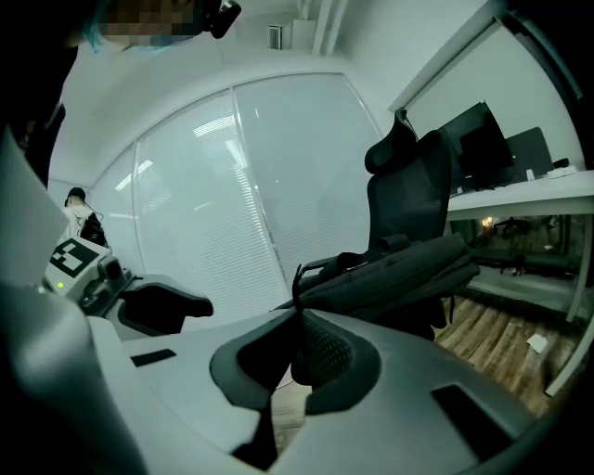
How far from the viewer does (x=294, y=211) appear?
1.008 m

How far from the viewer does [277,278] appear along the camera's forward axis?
39.44 inches

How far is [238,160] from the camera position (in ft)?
3.181

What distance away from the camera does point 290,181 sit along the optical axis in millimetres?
1002

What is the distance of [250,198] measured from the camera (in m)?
0.981

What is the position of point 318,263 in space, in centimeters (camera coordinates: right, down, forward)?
(11.6, 14.4, 79.8)

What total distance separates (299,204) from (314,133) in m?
0.649

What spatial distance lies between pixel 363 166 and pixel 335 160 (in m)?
0.250

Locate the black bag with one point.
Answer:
(399, 274)

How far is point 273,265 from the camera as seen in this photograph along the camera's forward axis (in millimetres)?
1000

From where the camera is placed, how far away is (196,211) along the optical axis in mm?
950

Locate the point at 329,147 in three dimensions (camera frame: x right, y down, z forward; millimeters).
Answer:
(249, -749, 1021)

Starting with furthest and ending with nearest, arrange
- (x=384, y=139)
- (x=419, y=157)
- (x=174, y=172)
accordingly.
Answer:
1. (x=174, y=172)
2. (x=384, y=139)
3. (x=419, y=157)

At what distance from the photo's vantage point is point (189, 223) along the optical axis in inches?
37.26

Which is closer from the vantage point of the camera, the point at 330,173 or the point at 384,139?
the point at 384,139

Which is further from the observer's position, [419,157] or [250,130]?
[250,130]

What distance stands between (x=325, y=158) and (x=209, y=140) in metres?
1.013

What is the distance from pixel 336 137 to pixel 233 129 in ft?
2.917
